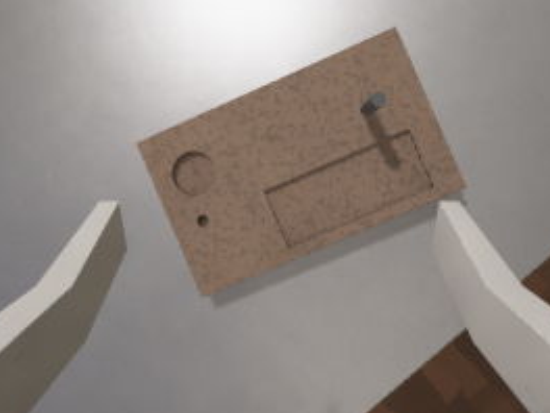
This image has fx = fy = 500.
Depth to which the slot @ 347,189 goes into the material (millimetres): 6
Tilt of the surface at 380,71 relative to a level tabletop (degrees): 0
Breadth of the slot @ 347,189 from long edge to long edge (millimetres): 44
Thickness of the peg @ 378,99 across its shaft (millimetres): 9
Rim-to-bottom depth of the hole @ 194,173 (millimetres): 8
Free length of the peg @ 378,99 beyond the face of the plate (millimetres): 67
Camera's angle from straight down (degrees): 8
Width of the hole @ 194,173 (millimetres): 32
